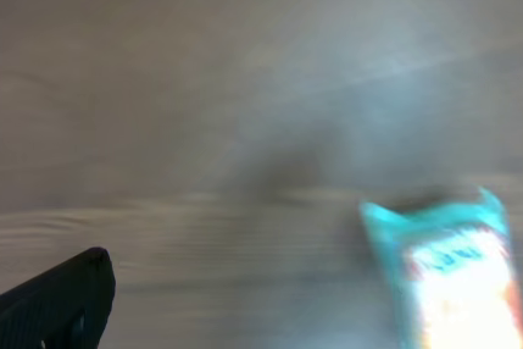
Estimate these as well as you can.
Question: How far are the tips of the gripper jaws from the snack packet @ x=440, y=245? No need to be exact. Say it as you would aloud.
Answer: Five inches

